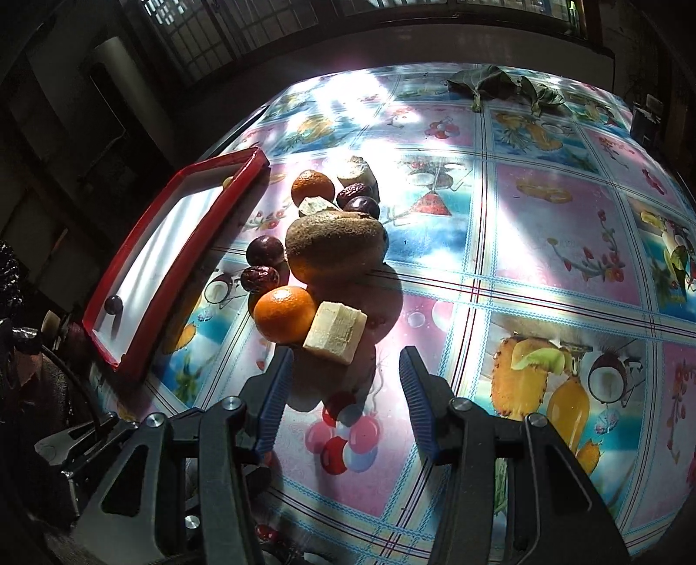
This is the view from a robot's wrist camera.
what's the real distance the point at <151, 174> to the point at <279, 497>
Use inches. Best guess: 76.3 inches.
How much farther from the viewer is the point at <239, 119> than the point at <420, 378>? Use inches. Just about 52.0 inches.
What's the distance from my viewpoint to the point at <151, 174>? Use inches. Close to 51.9 inches.
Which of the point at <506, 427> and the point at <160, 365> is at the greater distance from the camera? The point at <160, 365>.
